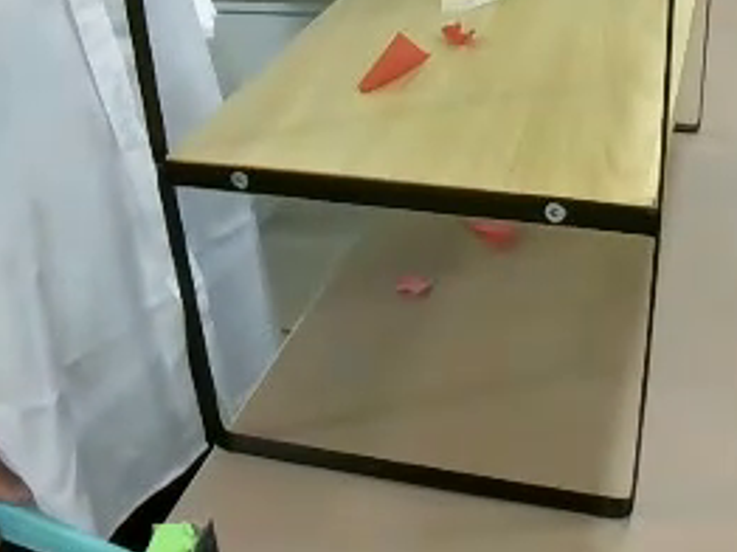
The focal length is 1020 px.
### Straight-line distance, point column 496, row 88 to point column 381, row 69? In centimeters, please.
Roughly 5.9 cm.

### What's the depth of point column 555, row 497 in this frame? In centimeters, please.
Roughly 45.4 cm.

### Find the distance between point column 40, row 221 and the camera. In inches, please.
Roughly 23.6 in.

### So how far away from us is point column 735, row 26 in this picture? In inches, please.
Roughly 36.3 in.

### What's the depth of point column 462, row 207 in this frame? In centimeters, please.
Roughly 38.1 cm.

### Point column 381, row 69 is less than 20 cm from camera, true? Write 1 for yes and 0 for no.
0

